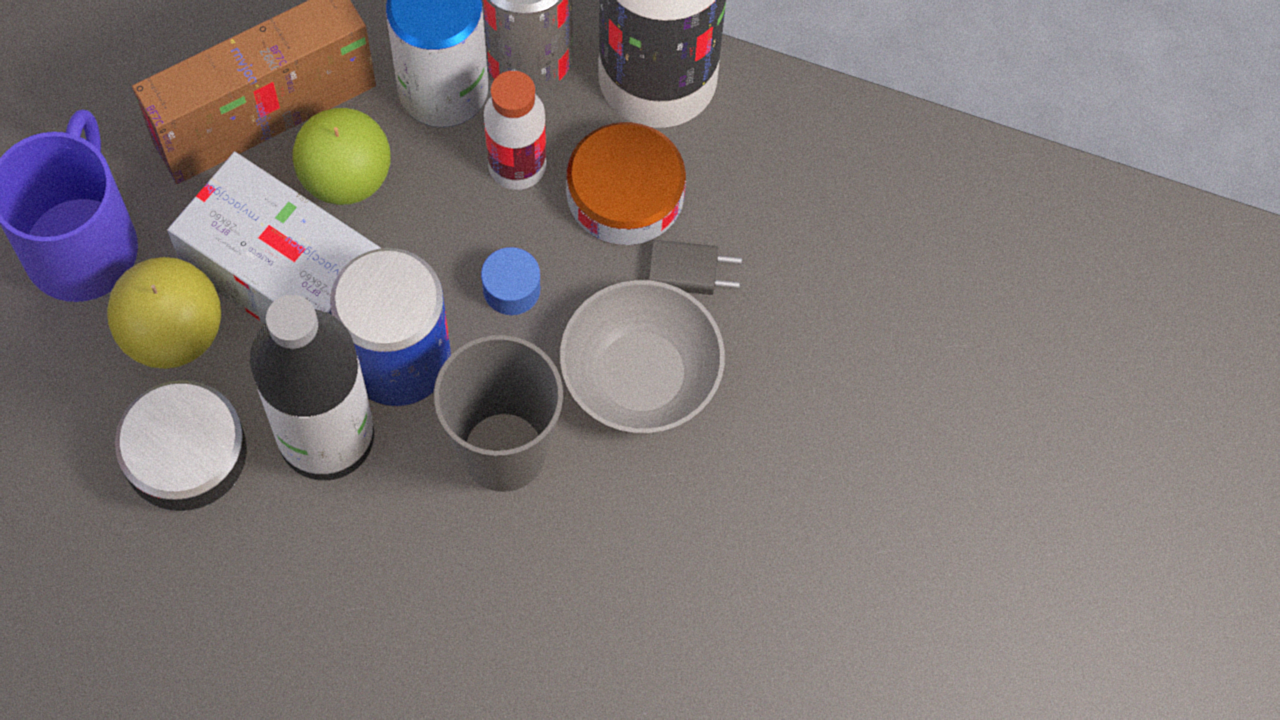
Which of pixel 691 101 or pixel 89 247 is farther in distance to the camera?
pixel 691 101

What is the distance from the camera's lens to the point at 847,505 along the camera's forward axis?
1587mm

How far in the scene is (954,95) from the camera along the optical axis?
2654 millimetres

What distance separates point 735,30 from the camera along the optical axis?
267.9 centimetres

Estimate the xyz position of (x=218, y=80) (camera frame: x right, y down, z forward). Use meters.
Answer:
(-0.291, -0.193, 1.598)

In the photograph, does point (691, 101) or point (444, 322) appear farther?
point (691, 101)

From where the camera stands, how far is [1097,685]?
5.066 ft

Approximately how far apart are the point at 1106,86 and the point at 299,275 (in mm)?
1361

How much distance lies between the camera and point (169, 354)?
156.6cm

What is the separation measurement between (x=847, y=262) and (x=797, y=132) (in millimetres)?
109

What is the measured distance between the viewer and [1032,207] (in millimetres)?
1675

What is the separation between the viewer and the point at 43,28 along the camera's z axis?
5.612ft

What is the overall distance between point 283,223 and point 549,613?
323mm

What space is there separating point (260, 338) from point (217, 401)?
5.30 inches

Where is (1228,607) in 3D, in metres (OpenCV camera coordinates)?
(0.399, 0.168, 1.566)

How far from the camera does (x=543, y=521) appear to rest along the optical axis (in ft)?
5.176

